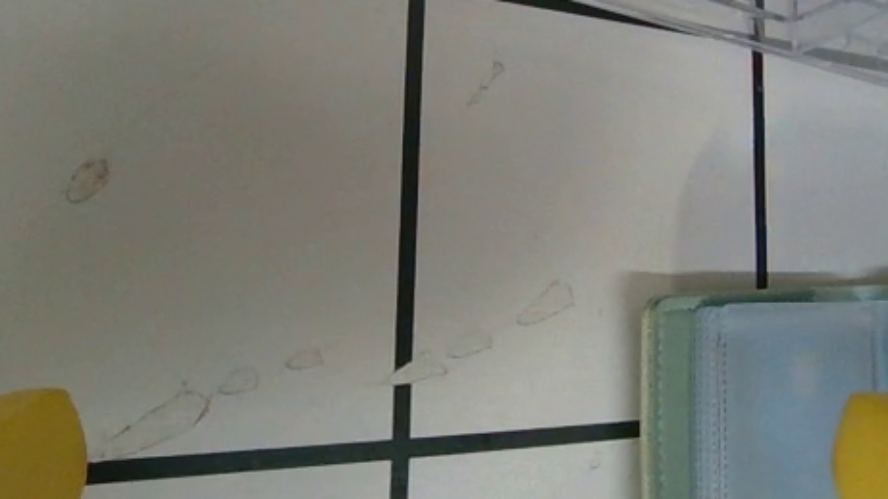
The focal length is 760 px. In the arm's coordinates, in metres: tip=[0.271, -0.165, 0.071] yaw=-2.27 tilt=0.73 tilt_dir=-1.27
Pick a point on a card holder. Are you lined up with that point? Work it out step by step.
Card holder: pixel (835, 378)
Going straight down, the gripper lands at: (316, 364)
Offset right in the image ≈ 0.131 m
Offset up in the image ≈ -0.009 m
Image right, in the arm's axes = (cos(yaw), sin(yaw)) = (cos(-2.27), sin(-2.27)) = (-0.644, -0.765)
Image up, in the arm's axes = (-sin(yaw), cos(yaw)) = (0.765, -0.644)
Move = offset right × image right + offset up × image up = 0.131 × (-0.644, -0.765) + (-0.009) × (0.765, -0.644) = (-0.091, -0.094) m
Goal = tip + move = (0.271, -0.165) + (-0.091, -0.094) = (0.180, -0.259) m
Distance to move = √((-0.091)² + (-0.094)²) = 0.131 m
Lined up (within 0.02 m)? 0.131 ≥ 0.02, so no
